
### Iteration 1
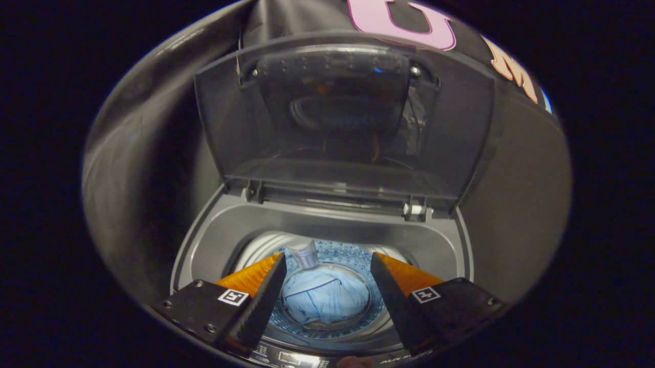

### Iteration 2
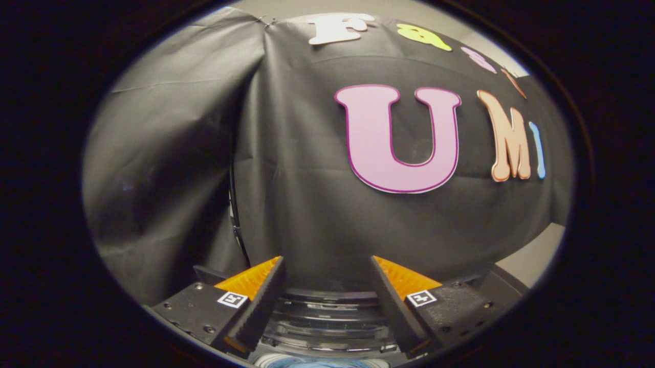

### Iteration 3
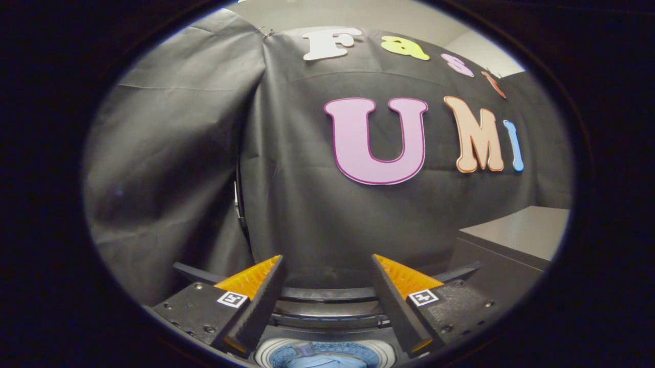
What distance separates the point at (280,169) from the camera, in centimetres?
45.6 cm

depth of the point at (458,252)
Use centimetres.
19.7 cm

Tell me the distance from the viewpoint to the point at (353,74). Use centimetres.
40.8 cm

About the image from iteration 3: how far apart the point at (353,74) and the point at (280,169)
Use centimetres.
41.9 cm

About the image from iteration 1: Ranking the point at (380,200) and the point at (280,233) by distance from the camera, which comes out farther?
the point at (280,233)

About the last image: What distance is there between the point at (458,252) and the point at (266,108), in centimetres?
59.4 cm

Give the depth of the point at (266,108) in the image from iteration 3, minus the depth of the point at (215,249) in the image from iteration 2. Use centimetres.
13.2 cm

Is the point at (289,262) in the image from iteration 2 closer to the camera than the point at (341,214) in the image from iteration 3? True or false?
true

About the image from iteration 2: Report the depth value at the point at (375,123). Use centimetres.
33.2 cm

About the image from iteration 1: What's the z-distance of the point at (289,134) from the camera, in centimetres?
19.1 cm

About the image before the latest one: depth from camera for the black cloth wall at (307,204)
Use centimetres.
39.4 cm

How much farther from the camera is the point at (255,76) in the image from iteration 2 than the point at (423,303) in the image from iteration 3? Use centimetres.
23.7 cm

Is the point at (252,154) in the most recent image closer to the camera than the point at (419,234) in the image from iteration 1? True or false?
false

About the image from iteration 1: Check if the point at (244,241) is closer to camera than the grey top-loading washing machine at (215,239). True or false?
false

